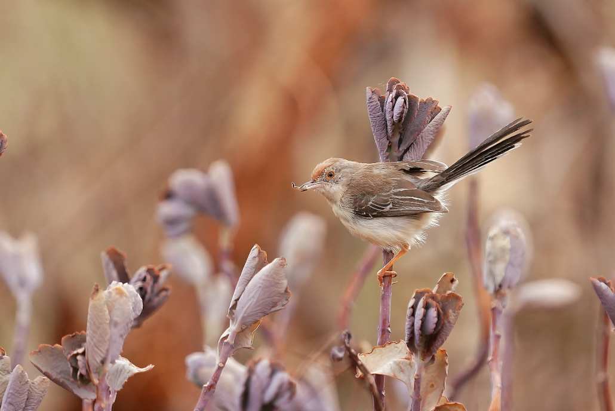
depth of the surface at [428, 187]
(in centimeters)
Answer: Approximately 48.0 cm
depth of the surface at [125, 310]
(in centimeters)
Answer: Approximately 33.5 cm
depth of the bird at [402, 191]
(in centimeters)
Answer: Approximately 46.2 cm
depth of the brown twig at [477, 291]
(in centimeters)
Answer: Approximately 50.4 cm
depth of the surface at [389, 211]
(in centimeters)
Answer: Approximately 48.8 cm
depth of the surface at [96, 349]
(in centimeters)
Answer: Approximately 33.1 cm
